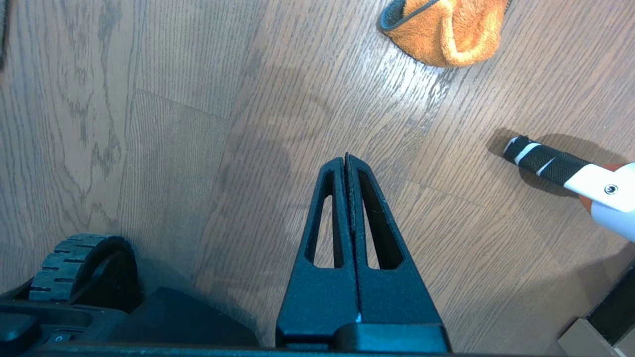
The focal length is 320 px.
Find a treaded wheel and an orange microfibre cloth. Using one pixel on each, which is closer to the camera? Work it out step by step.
Treaded wheel: pixel (69, 266), depth ≈ 39.3 cm
Orange microfibre cloth: pixel (444, 31), depth ≈ 33.0 cm
Comparison: 33.0 < 39.3
Closer to the camera: orange microfibre cloth
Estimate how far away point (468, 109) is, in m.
0.403
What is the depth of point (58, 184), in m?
0.467
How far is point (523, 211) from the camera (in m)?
0.453
